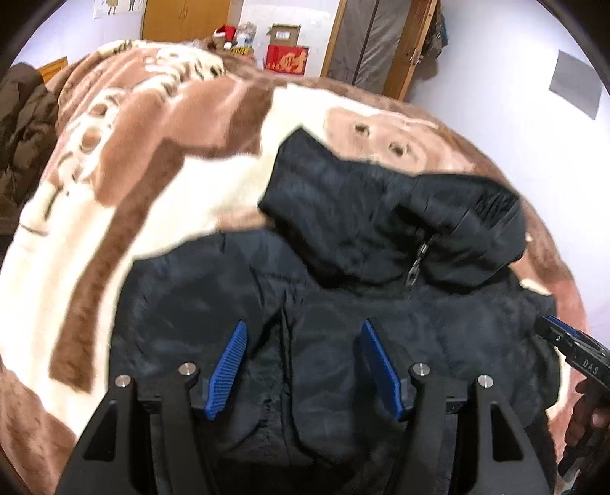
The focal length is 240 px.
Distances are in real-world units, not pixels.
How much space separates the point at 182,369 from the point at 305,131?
282 mm

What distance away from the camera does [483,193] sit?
0.227 metres

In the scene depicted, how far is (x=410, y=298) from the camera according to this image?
18.4 cm

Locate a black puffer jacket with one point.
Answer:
[191, 305]

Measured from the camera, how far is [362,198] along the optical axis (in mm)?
199

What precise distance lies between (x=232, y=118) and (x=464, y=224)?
1.261 ft

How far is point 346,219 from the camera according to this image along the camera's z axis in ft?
0.634

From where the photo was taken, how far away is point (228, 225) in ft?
0.819

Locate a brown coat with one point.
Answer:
(23,133)

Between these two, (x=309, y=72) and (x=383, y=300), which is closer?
(x=383, y=300)

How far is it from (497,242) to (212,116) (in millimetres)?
462

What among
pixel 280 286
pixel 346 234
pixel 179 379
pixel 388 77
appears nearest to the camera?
pixel 179 379

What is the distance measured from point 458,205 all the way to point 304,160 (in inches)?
7.31

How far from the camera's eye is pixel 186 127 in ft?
1.042

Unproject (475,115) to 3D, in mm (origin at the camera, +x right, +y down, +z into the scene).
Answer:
(1313, -1107, 1143)

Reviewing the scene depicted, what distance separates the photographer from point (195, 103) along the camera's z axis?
326 mm

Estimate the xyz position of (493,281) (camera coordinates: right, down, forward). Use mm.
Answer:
(227, 23, 208)

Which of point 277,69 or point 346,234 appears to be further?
point 277,69

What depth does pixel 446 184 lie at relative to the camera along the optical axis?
254 millimetres
